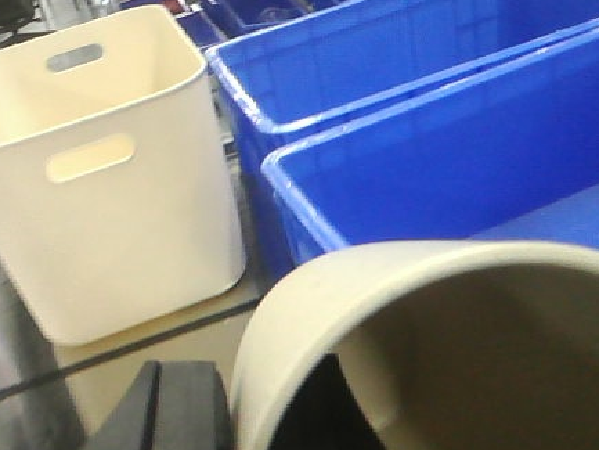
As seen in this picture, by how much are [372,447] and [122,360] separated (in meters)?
0.591

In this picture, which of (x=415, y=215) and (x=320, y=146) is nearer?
(x=320, y=146)

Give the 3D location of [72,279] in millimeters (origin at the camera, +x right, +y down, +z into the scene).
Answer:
(-213, 51, 630)

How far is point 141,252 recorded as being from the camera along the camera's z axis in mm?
640

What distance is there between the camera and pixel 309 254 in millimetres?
523

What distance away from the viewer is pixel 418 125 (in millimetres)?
604

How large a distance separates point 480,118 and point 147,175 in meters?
0.299

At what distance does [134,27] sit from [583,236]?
1.867 ft

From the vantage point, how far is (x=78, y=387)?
63.0 cm

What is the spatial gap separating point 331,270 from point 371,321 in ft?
0.210

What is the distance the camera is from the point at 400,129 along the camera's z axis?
1.966 ft

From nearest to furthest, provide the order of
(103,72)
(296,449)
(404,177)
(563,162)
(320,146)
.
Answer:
(296,449)
(320,146)
(404,177)
(563,162)
(103,72)

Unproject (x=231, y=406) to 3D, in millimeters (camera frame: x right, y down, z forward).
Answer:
(-11, 31, 115)

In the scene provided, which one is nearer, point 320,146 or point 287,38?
point 320,146

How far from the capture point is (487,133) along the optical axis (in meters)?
0.636

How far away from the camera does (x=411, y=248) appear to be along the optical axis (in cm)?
11.7

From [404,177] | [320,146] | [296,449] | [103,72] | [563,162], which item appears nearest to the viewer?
[296,449]

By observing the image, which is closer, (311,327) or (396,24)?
(311,327)

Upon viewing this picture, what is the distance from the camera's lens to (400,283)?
0.092m

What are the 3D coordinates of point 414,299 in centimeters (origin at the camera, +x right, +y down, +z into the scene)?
(2.9, 1.9, 17.7)

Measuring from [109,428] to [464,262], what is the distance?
0.053 meters

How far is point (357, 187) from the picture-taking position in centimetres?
60.7

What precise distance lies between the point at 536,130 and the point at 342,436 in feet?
1.995
